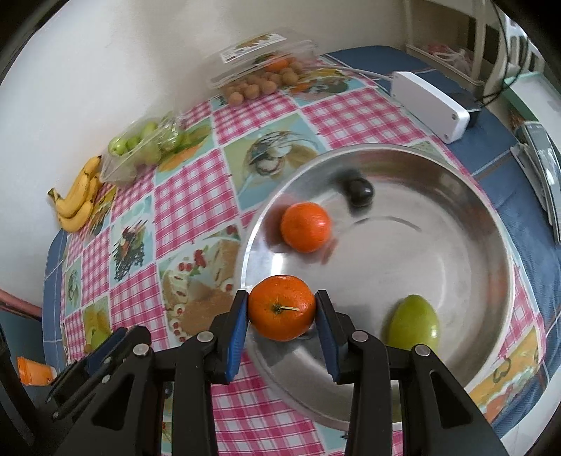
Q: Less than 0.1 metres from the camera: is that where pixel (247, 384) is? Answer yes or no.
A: No
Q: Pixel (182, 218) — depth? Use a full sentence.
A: Pixel (182, 218) sits 0.245 metres from the camera.
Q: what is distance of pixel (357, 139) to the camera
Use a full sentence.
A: Pixel (357, 139) has a depth from the camera of 0.215 metres.
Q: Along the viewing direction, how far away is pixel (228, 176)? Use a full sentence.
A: Pixel (228, 176) appears at a camera distance of 0.246 metres.
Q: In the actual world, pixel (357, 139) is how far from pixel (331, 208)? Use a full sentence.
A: Measured point to point, pixel (357, 139) and pixel (331, 208) are 0.099 metres apart.
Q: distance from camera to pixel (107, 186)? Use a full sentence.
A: Looking through the camera, pixel (107, 186) is about 0.371 metres away.
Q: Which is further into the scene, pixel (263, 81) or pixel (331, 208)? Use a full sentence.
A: Ranking pixel (263, 81) and pixel (331, 208) by depth, the farther comes out as pixel (263, 81).
